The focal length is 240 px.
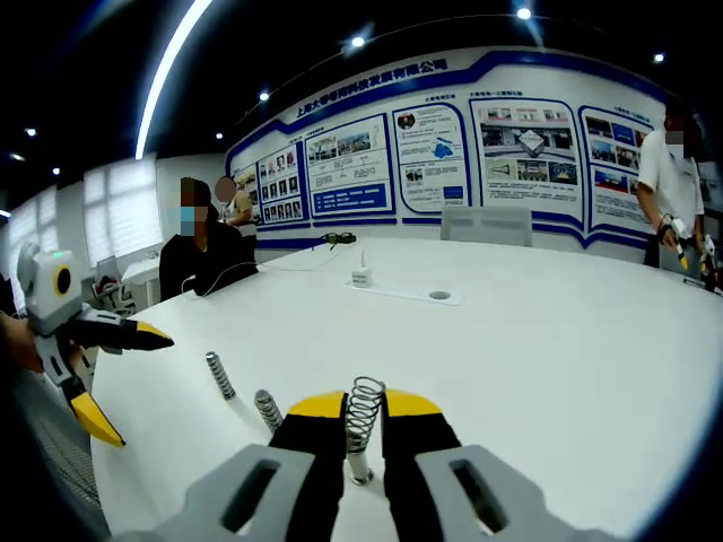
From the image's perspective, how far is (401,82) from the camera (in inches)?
68.12

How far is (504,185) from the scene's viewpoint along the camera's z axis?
64.37 inches

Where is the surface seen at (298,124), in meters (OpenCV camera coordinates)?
(-0.884, -2.045, 2.570)

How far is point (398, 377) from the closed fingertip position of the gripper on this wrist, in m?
0.126

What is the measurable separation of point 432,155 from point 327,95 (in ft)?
5.109

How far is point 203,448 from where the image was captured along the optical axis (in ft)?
0.450

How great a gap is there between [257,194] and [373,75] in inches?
103.52

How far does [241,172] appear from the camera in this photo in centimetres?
358.1

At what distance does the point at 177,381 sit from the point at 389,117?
2505 millimetres

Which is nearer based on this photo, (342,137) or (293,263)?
(293,263)

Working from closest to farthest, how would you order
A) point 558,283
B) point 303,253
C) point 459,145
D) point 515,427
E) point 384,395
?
point 384,395 < point 515,427 < point 558,283 < point 303,253 < point 459,145

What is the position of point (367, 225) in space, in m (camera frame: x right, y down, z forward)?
(0.022, -0.589, 2.548)

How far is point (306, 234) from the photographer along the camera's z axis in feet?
10.299

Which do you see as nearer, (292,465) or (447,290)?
(292,465)

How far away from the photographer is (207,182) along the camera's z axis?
142.85 inches

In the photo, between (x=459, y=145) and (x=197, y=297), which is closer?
(x=197, y=297)

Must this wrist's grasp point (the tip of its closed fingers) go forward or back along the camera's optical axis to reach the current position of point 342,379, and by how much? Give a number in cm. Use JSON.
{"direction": "forward", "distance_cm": 11.8}

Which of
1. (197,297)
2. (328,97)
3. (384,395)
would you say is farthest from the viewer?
(328,97)

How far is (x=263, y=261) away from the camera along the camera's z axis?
400.8 centimetres

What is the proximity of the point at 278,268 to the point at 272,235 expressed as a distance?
10.280 feet

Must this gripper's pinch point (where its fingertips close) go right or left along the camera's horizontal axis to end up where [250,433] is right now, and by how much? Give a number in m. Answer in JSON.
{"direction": "left", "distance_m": 0.111}

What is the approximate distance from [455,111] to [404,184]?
0.893 meters

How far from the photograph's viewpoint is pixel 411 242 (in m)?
1.001

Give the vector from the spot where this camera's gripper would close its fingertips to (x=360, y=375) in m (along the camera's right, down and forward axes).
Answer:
(-0.009, 0.045, 0.124)

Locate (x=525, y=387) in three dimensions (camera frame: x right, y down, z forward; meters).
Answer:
(0.165, 0.112, 0.185)

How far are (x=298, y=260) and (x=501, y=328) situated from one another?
72.5 centimetres

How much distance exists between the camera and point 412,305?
1.342 ft
